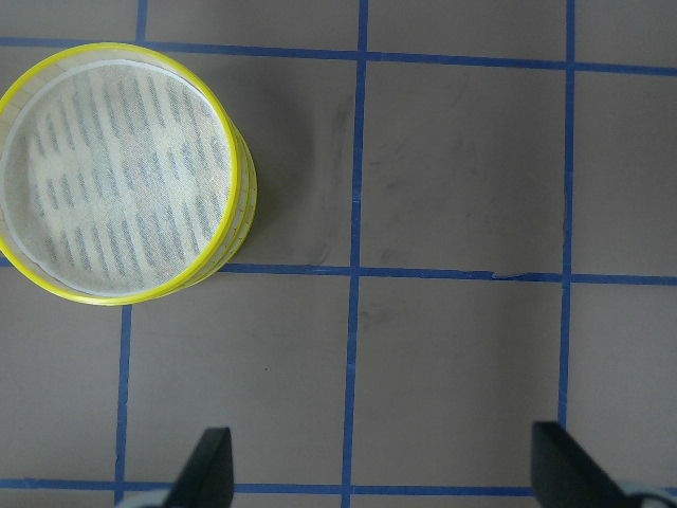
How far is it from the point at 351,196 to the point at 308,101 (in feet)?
0.374

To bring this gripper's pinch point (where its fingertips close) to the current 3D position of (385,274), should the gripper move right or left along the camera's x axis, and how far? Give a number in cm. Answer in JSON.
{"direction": "right", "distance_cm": 3.4}

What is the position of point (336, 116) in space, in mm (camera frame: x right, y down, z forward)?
(-9, -146, 534)

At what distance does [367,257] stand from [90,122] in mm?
297

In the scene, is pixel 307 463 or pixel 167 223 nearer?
pixel 167 223

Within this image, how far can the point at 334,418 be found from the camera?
531 mm

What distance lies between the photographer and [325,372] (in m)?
0.531

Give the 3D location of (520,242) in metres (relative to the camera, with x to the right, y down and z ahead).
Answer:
(0.195, -0.009, 0.541)

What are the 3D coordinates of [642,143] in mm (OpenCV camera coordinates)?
(335, -121, 548)

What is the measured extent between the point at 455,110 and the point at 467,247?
0.496 ft

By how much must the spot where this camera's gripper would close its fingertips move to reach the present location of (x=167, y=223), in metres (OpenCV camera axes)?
(-0.170, -0.084, 0.279)

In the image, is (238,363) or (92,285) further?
(238,363)

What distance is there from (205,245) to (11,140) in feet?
0.625

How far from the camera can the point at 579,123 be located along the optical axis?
0.545 m

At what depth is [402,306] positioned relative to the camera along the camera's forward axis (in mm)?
535

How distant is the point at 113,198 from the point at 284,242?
0.569 feet

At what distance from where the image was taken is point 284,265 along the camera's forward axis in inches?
20.88

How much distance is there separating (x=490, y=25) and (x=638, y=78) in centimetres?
17.9

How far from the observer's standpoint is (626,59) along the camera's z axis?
0.549m

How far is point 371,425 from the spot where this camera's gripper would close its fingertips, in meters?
0.396

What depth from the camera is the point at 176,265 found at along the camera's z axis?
435 mm

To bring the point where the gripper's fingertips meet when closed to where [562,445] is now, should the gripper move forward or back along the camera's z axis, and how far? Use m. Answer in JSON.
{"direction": "back", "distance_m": 0.032}

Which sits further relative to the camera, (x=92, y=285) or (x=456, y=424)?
(x=456, y=424)

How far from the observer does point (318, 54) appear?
0.534 m

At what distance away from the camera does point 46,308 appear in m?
0.519
